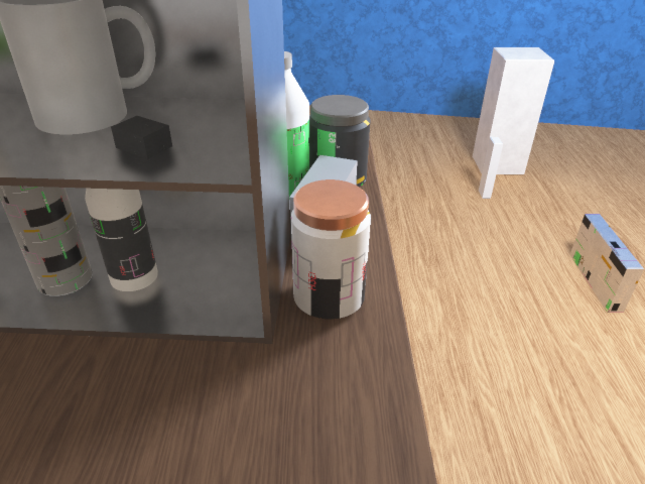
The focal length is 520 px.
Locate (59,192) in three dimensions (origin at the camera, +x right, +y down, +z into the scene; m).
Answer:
(-0.238, -0.045, 0.471)

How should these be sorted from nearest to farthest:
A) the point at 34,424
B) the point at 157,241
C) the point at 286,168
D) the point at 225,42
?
the point at 34,424 → the point at 225,42 → the point at 286,168 → the point at 157,241

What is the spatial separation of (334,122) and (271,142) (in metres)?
0.229

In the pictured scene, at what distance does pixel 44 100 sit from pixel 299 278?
0.264 m

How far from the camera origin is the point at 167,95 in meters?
0.520

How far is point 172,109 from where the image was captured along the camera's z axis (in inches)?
19.55

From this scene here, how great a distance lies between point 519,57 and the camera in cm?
234.4

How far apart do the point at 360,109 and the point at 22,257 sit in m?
0.426

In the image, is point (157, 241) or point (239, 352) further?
point (157, 241)

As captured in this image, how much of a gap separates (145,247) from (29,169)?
139mm

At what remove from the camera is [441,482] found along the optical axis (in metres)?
1.337

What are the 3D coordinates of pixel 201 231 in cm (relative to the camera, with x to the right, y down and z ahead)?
(-14.3, -1.2, 61.2)

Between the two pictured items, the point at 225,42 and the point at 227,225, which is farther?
the point at 227,225

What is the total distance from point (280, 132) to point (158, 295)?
203mm

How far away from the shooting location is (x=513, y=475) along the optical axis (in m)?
1.354

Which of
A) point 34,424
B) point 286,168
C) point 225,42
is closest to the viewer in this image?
point 34,424

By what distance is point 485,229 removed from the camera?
226.7 cm

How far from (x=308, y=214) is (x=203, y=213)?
0.207 meters

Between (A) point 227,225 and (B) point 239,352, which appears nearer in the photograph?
(B) point 239,352

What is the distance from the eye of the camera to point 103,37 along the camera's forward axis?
433 mm

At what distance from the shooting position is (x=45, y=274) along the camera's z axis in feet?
1.630

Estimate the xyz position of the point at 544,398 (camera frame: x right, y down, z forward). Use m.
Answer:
(0.662, 0.467, 1.549)

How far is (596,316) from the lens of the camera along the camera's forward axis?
183.5 cm
